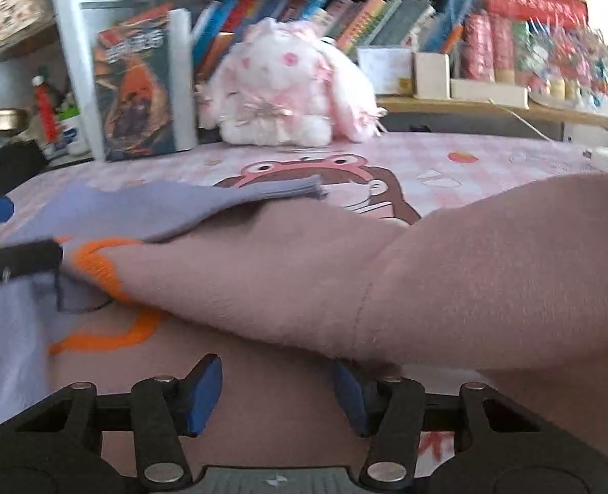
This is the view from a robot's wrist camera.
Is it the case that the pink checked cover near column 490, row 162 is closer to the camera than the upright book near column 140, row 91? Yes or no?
Yes
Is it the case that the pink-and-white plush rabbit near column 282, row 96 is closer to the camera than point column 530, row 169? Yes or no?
No
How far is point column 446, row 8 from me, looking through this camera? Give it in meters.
~0.496m
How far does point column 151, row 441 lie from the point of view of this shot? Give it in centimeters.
~6.0cm
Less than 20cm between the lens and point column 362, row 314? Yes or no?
Yes
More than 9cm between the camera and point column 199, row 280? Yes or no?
Yes
